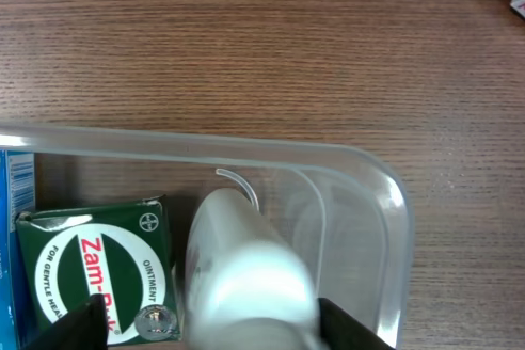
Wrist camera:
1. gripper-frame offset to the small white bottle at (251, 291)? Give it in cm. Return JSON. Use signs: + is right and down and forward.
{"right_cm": 0.8, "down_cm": -1.8, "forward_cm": -1.2}
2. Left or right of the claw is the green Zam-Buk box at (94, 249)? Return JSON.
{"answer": "left"}
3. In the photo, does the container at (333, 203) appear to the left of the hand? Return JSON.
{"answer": false}
